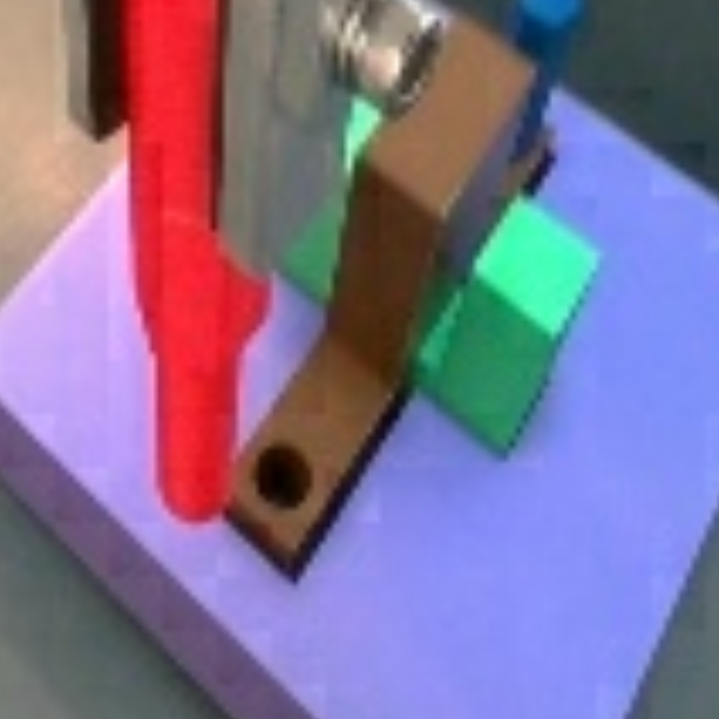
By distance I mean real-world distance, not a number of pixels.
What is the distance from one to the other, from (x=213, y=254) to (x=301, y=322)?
23.5cm

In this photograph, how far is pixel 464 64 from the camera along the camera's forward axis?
1.139ft

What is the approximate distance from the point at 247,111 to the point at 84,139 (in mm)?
372

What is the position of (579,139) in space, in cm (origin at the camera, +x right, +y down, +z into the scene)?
(8.6, -6.7, 45.2)

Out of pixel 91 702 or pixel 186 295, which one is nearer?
pixel 186 295

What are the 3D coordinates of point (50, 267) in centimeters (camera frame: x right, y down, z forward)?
(-11.4, -2.6, 38.1)

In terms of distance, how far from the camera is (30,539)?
391mm

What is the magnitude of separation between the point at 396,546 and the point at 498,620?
3.6 cm

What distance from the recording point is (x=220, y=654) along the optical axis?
1.145 feet

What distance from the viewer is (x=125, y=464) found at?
0.353 m

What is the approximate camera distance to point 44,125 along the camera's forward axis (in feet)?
1.568

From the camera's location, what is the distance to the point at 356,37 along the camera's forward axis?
0.373 feet

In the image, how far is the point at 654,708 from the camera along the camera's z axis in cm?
41.4

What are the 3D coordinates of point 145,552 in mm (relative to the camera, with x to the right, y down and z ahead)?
(-70, 48, 344)

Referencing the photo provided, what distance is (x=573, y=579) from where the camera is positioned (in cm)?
36.6

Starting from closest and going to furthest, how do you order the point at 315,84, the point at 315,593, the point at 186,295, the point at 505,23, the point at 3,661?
the point at 315,84 < the point at 186,295 < the point at 315,593 < the point at 3,661 < the point at 505,23

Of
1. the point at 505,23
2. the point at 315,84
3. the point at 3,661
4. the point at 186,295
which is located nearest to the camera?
the point at 315,84

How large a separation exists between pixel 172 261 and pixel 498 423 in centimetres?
23.0

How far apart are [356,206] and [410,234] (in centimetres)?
1.9

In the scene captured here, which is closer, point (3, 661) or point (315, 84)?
point (315, 84)

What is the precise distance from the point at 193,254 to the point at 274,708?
213 mm

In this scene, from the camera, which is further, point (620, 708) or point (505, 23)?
point (505, 23)

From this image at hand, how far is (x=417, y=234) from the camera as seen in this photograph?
1.071 feet
